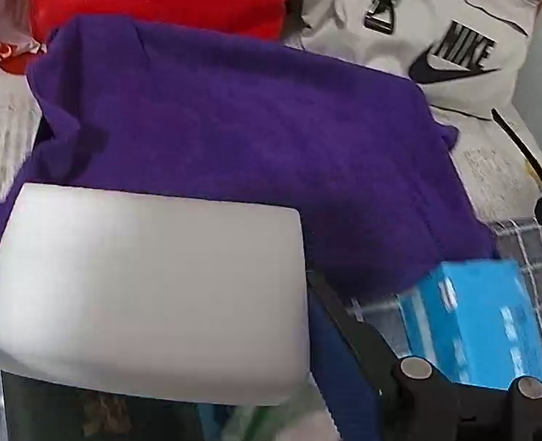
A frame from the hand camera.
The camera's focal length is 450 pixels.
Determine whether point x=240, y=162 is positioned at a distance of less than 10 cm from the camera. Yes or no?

no

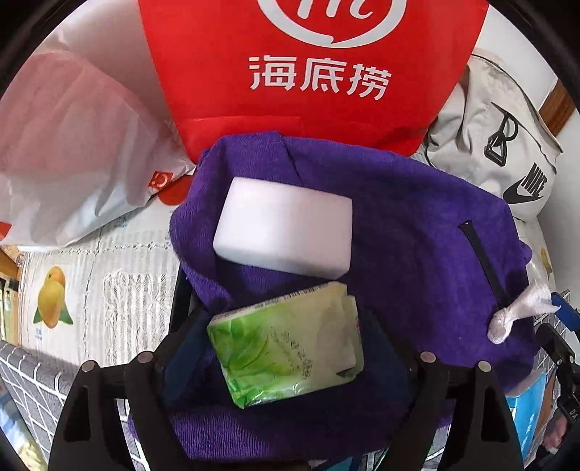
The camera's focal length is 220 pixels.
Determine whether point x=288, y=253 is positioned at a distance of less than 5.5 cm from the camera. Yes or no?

no

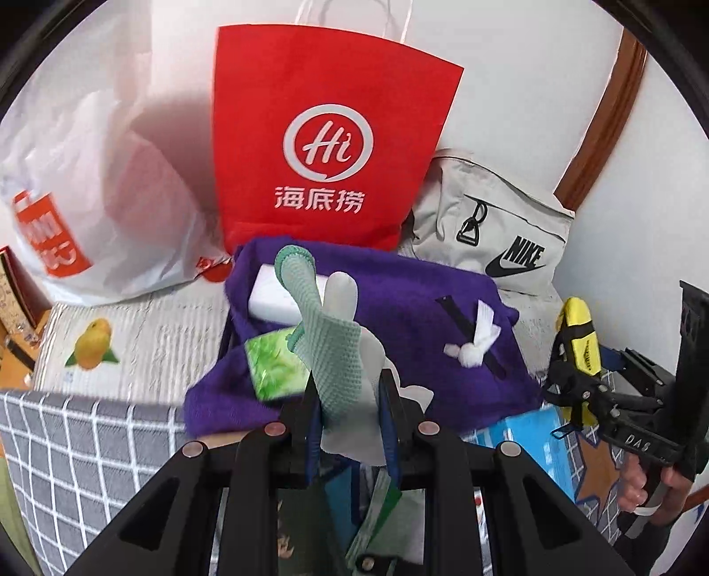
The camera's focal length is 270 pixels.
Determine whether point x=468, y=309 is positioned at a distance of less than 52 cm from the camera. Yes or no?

yes

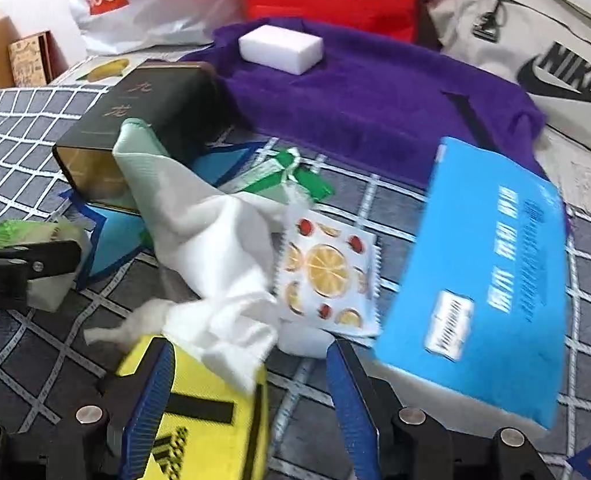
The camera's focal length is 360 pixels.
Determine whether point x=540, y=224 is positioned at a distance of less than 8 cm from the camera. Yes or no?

no

